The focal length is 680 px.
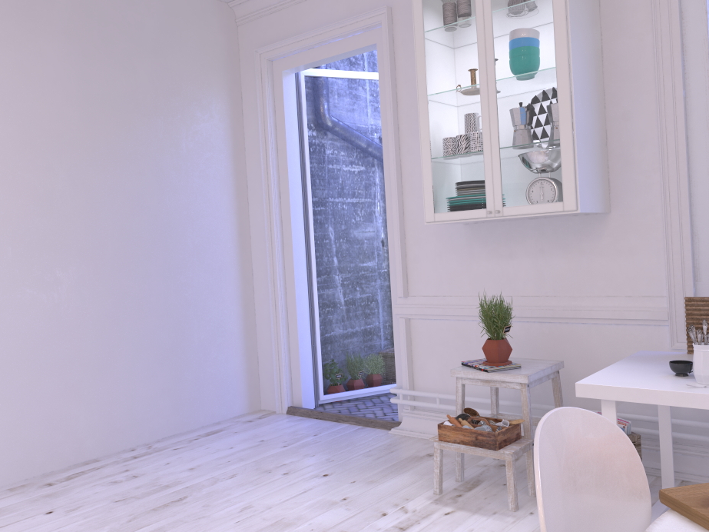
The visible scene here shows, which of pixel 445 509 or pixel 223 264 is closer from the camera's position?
pixel 445 509

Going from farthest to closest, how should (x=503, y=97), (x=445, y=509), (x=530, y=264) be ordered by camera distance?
(x=530, y=264)
(x=503, y=97)
(x=445, y=509)

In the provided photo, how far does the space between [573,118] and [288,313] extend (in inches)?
99.5

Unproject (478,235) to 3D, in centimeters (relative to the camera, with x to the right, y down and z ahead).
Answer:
(68, -17, 376)

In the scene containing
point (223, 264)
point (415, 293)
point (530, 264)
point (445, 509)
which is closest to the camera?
point (445, 509)

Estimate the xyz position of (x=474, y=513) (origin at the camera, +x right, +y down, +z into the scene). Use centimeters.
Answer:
(50, 104, 286)

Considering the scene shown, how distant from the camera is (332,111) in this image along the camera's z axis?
4.98m

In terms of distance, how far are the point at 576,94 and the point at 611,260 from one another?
83 cm

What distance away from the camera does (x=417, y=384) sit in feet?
13.4

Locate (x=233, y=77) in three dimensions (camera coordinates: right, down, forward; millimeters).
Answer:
(-868, -1349, 4863)

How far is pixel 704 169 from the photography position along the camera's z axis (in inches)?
120

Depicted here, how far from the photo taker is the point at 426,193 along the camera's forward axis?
3.49m

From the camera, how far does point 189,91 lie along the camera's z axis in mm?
4569

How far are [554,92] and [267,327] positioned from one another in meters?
2.70

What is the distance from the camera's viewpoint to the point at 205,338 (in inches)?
182

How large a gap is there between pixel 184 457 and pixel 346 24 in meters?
2.77

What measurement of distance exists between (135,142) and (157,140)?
16cm

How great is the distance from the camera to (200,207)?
4613 mm

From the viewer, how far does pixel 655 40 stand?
10.1 ft

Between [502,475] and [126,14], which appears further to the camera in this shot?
[126,14]

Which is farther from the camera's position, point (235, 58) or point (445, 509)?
point (235, 58)

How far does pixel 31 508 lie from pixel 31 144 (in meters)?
1.89

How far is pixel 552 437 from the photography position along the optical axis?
45.4 inches
